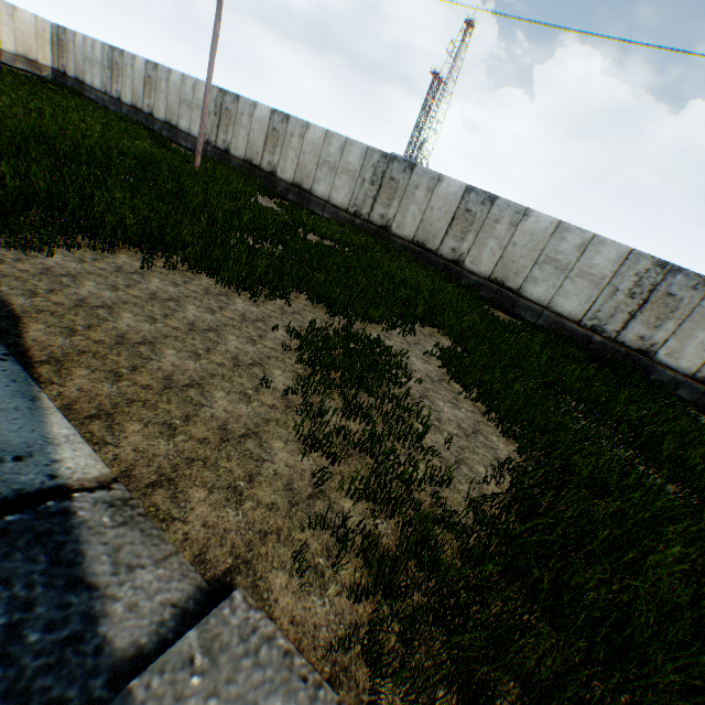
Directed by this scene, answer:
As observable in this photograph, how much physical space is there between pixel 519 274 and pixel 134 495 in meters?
14.2

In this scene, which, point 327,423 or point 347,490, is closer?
point 347,490

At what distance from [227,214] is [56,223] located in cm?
486

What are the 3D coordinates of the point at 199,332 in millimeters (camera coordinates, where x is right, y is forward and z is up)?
(-2277, 5262, 304)

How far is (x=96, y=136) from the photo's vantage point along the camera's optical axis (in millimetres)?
13250

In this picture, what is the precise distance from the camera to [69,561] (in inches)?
87.3

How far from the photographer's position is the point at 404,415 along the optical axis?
17.5 ft

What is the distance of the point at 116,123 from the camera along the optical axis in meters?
17.9

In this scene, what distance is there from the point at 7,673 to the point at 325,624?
1.77m

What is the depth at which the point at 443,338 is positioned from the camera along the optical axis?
8961 millimetres

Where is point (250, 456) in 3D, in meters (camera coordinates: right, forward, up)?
(-1.05, 3.64, -1.08)

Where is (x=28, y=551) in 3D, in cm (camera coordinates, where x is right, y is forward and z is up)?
(-198, 215, -121)

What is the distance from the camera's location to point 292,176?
18016mm

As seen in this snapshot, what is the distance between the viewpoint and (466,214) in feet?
46.4

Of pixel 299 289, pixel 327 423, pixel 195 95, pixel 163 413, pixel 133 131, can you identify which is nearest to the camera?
pixel 163 413

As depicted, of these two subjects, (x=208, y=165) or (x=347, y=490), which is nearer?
(x=347, y=490)

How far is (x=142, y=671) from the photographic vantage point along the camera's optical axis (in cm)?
181

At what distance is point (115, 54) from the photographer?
75.5 feet

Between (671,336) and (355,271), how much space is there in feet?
35.3

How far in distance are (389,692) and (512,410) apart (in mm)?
5090

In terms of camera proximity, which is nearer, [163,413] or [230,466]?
[230,466]

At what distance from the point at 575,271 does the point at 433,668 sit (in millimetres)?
13691

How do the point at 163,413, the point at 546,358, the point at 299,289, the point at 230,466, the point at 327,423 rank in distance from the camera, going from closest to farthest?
the point at 230,466 → the point at 163,413 → the point at 327,423 → the point at 299,289 → the point at 546,358
